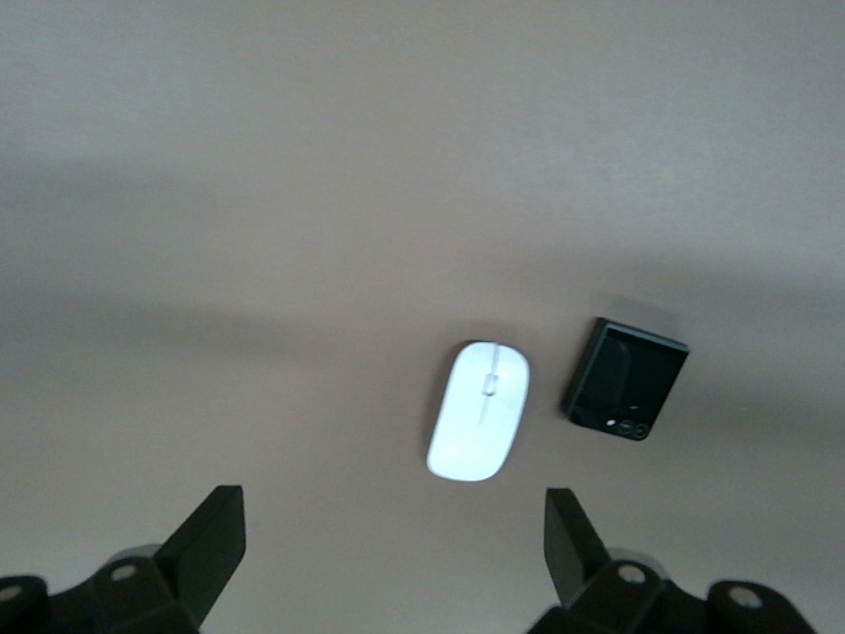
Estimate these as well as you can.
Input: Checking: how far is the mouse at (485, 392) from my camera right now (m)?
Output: 0.361 metres
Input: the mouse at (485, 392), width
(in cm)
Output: 5.7 centimetres
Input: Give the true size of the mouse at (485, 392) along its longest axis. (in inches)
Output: 4.2 inches
